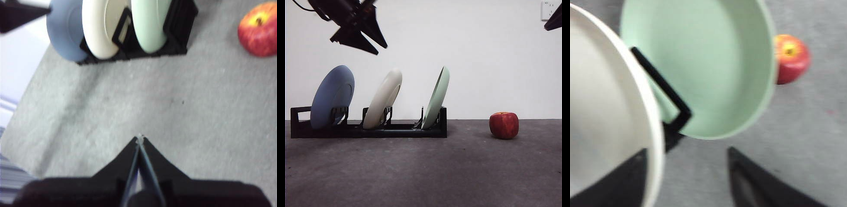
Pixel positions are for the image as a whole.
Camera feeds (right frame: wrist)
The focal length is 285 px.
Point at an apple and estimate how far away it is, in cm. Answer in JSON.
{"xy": [791, 59], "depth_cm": 42.7}
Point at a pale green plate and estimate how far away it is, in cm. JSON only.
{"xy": [699, 42], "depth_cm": 31.8}
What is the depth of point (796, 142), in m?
0.429
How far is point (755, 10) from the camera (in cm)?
26.9
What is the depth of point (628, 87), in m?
0.209
